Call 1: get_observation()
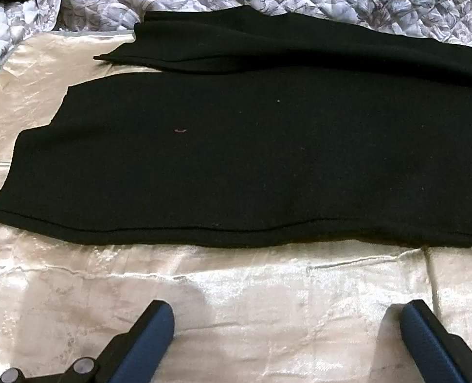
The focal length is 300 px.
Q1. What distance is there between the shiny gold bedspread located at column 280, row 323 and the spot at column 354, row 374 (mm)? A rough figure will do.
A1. Around 33 millimetres.

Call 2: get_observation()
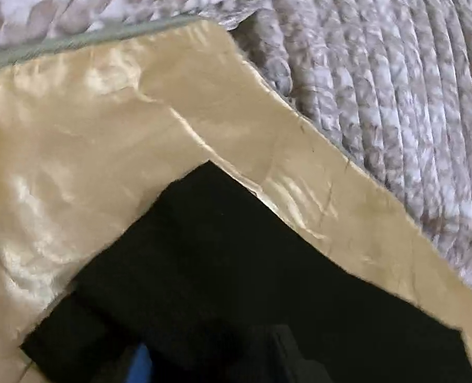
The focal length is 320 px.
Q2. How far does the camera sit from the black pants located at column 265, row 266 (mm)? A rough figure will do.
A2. Around 179 millimetres.

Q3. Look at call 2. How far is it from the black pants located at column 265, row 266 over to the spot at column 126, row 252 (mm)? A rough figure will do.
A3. Around 82 millimetres.

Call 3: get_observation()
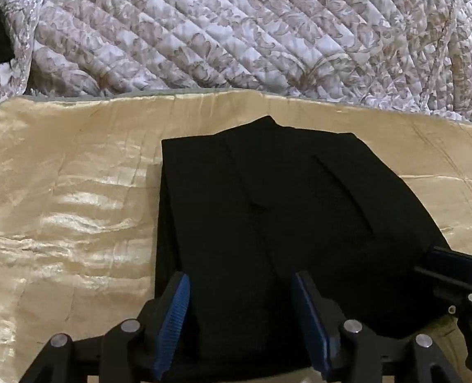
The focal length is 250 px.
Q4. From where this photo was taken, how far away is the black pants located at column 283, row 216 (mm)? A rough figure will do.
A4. Around 148 millimetres.

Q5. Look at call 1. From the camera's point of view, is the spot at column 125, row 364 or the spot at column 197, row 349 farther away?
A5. The spot at column 197, row 349.

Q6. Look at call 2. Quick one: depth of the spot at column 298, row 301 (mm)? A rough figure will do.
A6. Around 178 millimetres.

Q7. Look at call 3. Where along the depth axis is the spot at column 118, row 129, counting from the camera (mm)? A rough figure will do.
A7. Around 263 millimetres.

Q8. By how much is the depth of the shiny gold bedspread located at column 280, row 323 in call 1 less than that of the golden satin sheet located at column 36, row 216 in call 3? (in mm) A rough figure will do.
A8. 64 millimetres.

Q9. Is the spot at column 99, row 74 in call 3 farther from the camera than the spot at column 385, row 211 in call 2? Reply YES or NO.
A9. NO.

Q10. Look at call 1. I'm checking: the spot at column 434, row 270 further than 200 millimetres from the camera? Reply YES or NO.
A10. NO.

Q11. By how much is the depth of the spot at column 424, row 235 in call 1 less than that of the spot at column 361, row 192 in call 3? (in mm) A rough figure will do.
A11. 54 millimetres.

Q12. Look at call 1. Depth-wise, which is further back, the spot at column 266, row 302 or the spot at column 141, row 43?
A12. The spot at column 141, row 43.

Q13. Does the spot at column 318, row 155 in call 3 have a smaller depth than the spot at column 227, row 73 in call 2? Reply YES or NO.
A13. YES.

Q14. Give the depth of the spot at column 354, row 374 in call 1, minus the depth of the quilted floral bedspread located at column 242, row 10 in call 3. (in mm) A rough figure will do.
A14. -226 millimetres.

